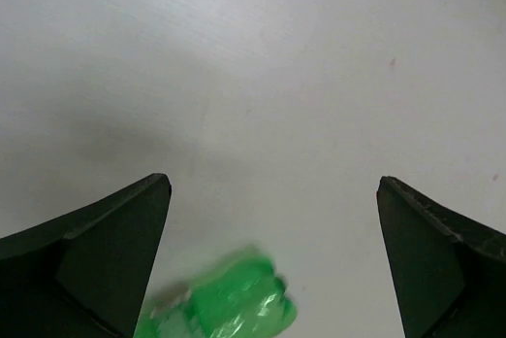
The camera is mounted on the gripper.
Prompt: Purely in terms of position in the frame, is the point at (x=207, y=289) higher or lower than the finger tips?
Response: lower

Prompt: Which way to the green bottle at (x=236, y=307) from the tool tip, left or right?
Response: left

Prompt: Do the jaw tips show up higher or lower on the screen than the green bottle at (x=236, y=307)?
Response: higher

